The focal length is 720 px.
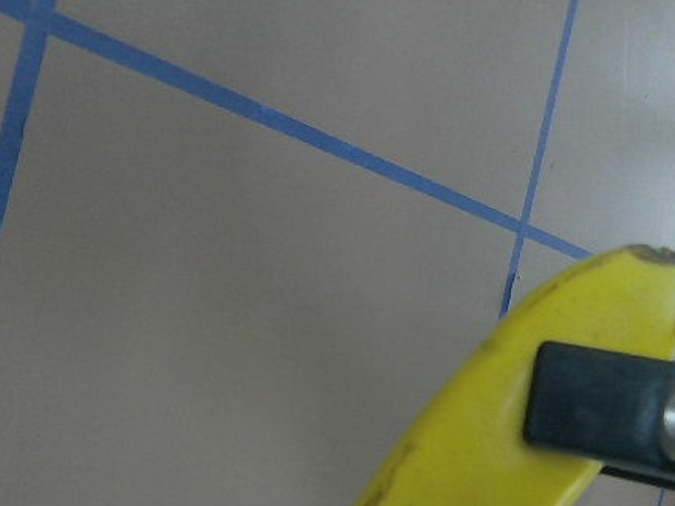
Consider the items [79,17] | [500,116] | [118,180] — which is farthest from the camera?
[500,116]

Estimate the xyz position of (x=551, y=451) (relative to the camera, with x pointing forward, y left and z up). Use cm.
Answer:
(14.7, -4.3, -4.0)

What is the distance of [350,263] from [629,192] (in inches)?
14.30

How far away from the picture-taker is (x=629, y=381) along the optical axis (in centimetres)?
14.3

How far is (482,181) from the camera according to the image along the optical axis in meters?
0.534

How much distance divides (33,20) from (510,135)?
0.358m

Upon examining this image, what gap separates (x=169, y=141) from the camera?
0.354 m

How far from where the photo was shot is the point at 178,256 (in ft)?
1.196

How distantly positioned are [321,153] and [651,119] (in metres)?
0.419

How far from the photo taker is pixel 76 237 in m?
0.326

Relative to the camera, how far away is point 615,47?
25.19 inches

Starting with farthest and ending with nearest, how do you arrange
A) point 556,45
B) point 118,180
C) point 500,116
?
point 556,45
point 500,116
point 118,180

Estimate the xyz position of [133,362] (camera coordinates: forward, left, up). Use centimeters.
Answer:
(35.3, 10.2, -5.5)

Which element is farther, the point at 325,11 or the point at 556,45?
the point at 556,45

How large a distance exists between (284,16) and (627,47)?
1.277 ft

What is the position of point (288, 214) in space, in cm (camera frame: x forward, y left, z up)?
(41.2, 2.8, 2.2)

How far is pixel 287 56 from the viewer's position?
1.306 ft

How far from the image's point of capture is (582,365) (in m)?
0.147

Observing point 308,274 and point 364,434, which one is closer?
point 308,274

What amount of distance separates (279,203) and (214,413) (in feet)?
0.404

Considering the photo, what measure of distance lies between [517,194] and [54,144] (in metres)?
0.365

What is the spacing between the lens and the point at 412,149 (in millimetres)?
478

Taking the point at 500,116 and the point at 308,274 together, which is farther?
the point at 500,116
